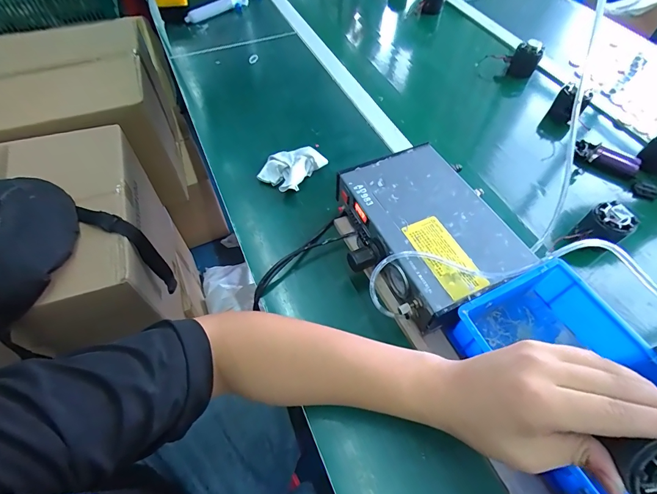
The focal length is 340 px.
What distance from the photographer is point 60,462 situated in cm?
22.2

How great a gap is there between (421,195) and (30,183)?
670 mm

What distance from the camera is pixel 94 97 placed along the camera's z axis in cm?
85.6

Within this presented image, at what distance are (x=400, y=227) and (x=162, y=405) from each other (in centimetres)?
31.1

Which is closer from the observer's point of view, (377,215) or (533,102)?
(377,215)

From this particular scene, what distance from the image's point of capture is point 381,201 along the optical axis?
0.450 meters

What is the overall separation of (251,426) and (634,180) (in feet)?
2.393

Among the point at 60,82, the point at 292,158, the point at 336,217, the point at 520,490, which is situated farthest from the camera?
the point at 60,82

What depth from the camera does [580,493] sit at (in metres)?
0.296

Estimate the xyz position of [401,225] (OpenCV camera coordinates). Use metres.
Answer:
(0.091, -0.026, 0.429)

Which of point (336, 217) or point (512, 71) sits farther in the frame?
point (512, 71)

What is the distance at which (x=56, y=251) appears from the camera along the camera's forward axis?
20.21 inches

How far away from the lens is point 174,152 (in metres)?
1.043

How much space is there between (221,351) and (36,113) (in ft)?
3.247

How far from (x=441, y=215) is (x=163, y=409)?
36.6cm

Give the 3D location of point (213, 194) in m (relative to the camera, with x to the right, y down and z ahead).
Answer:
(-0.376, -0.171, 1.121)

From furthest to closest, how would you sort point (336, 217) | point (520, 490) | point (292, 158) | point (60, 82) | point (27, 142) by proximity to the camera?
point (60, 82) > point (27, 142) > point (292, 158) > point (336, 217) > point (520, 490)

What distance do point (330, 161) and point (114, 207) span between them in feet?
1.277

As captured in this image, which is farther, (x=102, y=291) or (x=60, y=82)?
(x=60, y=82)

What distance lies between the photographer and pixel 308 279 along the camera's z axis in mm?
469

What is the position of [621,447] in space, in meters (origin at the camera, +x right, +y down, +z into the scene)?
(0.182, 0.125, 0.213)

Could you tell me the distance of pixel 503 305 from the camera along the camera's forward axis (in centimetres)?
42.8

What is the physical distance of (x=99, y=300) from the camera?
544 millimetres
